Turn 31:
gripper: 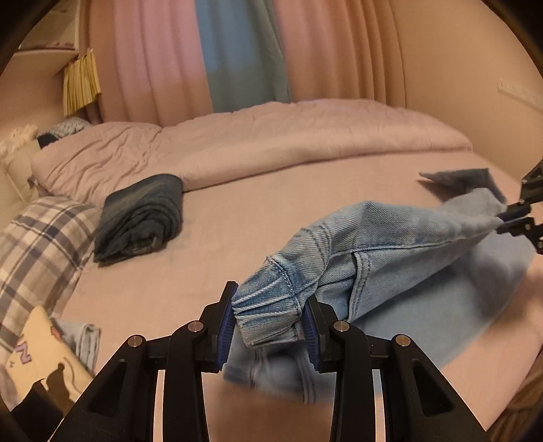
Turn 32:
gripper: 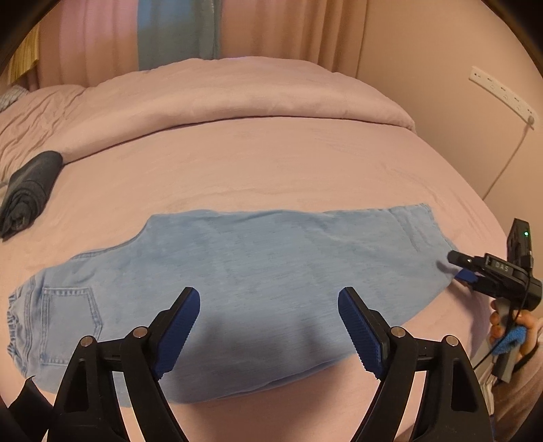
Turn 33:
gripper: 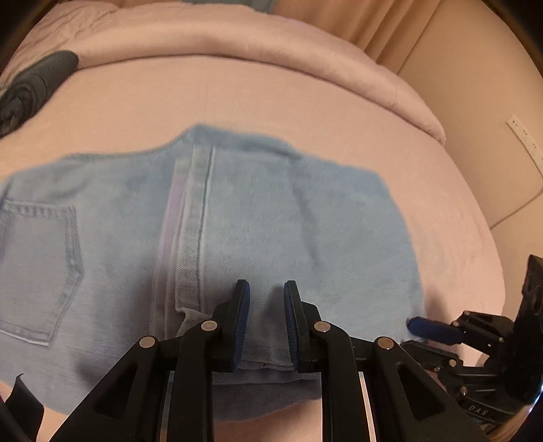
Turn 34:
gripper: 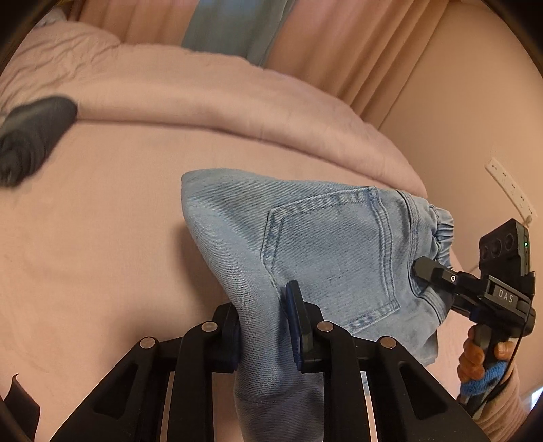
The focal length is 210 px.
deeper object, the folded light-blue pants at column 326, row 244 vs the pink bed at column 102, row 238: the pink bed
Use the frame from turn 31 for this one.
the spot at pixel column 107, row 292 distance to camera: 27.0 cm
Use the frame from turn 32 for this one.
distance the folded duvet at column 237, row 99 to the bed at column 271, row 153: 20.2 cm
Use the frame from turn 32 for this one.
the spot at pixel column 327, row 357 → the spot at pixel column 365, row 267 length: 11.3 cm
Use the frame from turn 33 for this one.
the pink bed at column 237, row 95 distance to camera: 24.5 cm
